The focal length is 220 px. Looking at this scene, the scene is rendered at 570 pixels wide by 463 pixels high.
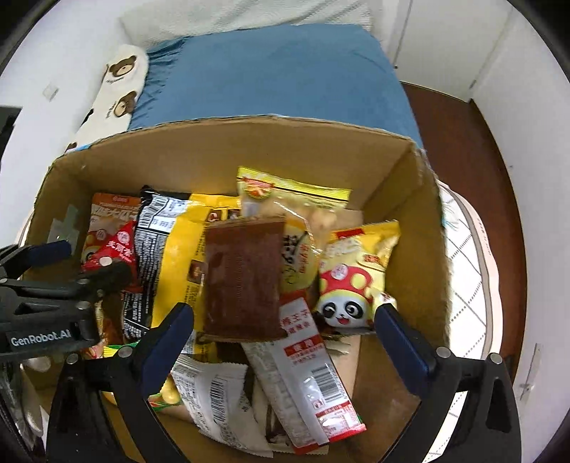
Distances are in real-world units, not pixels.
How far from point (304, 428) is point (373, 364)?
0.07 m

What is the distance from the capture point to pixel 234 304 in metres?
0.14

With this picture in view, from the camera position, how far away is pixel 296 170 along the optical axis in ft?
0.49

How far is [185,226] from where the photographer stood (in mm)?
166

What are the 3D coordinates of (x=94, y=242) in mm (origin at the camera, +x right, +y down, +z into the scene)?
(-190, 2, 162)

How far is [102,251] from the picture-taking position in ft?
0.44

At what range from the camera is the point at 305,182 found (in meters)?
0.16

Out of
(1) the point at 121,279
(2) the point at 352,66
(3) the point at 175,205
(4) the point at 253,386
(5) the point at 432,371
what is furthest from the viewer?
(2) the point at 352,66

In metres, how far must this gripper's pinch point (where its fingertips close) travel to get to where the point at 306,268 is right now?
0.03

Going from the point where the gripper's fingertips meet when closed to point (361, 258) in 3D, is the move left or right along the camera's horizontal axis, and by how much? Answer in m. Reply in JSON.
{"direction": "right", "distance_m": 0.049}

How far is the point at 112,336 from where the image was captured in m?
0.14

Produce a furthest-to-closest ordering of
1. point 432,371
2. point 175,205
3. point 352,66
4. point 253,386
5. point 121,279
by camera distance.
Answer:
point 352,66 → point 175,205 → point 253,386 → point 121,279 → point 432,371

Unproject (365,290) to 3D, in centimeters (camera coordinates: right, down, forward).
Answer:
(5.0, 3.1, 12.7)

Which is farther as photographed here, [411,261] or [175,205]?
[175,205]

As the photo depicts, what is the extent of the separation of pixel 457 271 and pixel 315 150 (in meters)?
0.20

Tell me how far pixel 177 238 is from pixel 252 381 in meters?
0.12

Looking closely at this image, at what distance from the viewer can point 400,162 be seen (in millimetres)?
125

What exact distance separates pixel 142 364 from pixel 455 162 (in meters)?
1.54

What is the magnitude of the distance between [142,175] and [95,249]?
0.10 metres

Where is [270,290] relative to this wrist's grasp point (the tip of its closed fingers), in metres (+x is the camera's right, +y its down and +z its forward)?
(-0.009, -0.005, 0.008)

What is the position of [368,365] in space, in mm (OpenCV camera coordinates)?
(70, 104, 151)

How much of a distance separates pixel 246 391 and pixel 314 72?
912 millimetres

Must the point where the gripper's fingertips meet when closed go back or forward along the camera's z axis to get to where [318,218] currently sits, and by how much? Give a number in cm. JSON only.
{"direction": "forward", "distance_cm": 3.0}

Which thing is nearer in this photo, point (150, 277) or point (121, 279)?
point (121, 279)

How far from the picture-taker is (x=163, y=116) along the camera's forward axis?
667 mm

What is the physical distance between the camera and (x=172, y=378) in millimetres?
136

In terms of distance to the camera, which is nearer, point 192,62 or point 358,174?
point 358,174
